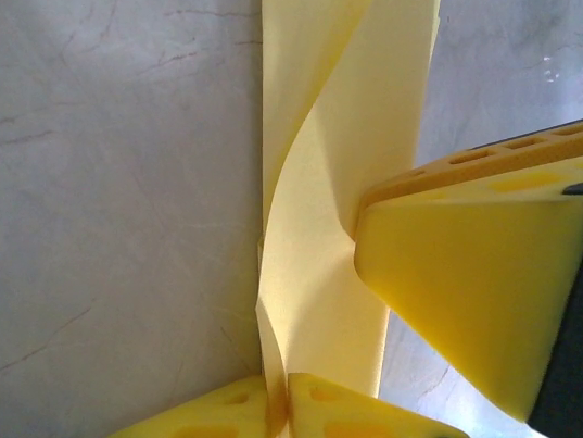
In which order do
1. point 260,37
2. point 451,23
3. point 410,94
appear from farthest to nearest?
point 451,23
point 410,94
point 260,37

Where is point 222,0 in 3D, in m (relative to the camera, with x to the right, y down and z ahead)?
(-0.012, -0.038, 0.076)

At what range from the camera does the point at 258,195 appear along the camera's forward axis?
87 millimetres

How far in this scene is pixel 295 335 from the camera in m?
0.096

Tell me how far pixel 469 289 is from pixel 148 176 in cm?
5.4

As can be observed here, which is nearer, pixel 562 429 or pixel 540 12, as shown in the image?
pixel 562 429

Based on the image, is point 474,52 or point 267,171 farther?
point 474,52

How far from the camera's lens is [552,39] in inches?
8.82

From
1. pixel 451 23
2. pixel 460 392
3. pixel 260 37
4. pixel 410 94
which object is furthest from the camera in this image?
pixel 460 392

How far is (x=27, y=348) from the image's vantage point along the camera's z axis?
5.8 cm

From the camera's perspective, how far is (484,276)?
6.5 cm

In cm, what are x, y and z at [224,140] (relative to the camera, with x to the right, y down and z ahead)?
(-1.3, -1.4, 7.9)

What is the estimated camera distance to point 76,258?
62 mm

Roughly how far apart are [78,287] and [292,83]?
0.056 metres

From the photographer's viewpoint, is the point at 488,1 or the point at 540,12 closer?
the point at 488,1

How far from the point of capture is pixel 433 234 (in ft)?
0.240

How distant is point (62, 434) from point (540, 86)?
0.807 feet

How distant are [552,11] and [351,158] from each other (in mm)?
185

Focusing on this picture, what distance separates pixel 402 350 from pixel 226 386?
0.079 meters

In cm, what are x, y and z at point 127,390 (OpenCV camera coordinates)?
(-2.8, 2.9, 7.0)

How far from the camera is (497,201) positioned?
0.207ft

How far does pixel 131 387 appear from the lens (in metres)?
0.071
